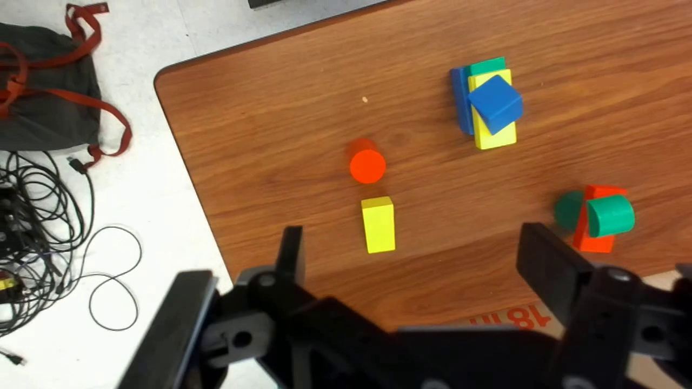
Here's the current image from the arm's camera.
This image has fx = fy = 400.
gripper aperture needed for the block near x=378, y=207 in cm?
About 2.9 centimeters
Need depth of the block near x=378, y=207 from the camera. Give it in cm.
About 38.5 centimeters
